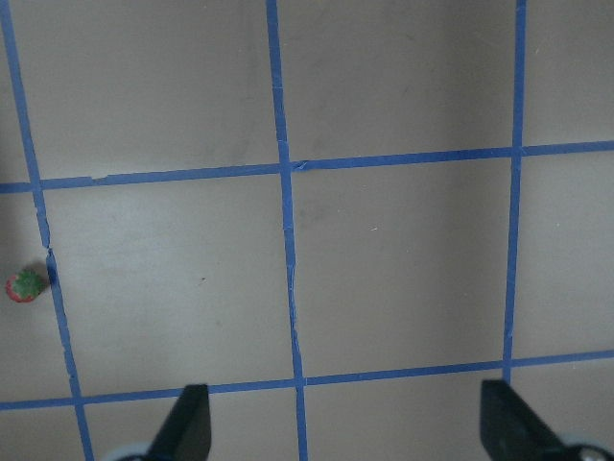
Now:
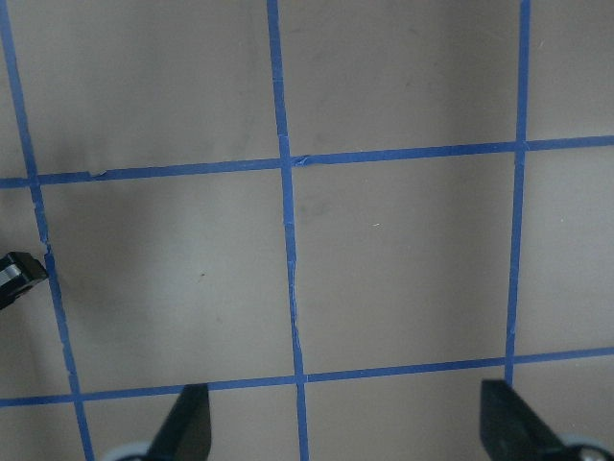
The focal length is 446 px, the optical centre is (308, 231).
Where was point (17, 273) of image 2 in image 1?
moved
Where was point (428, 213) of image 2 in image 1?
[426, 218]
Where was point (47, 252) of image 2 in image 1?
[48, 256]
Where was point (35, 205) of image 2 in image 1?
[38, 209]
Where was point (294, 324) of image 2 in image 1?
[293, 327]
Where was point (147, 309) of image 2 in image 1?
[147, 313]
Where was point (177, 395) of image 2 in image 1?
[176, 397]
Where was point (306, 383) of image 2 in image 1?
[305, 386]
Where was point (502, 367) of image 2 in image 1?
[500, 370]
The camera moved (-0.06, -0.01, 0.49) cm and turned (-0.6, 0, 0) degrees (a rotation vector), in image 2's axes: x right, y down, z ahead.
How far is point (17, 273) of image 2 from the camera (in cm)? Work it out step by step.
Same point in image 1: it moved, so can't triangulate
Depth by eye ≈ 34.3 cm
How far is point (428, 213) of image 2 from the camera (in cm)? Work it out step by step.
Same point in image 1: (426, 218)
Lens distortion: small
Without the rotation = (426, 218) rotated by (0.6, 0, 0) degrees = (426, 213)
Disparity in x = 426 - 428 = -2 px, too small to triangulate
Depth by eye ≈ 45.7 cm
